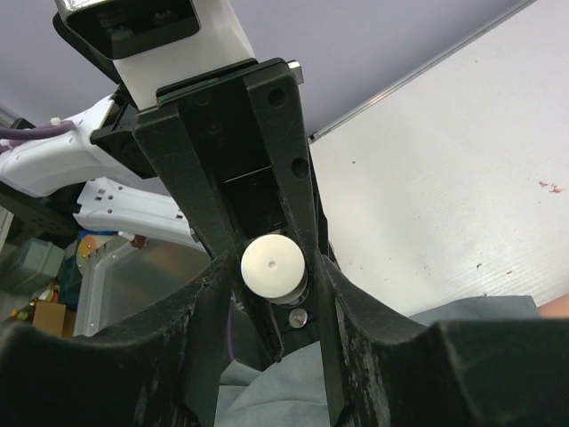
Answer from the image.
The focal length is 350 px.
Compute the depth of point (286,205) in camera coordinates. Measure in meters. Roughly is fine. Just the number.
0.16

how far is point (450,180) from point (286,205) in real life
Measure in meters. Roughly is fine. Just the number.
0.41

Tell me how far it is between point (389,163) and point (418,294). Measure in meters. Roughly is fine. Just the number.
0.22

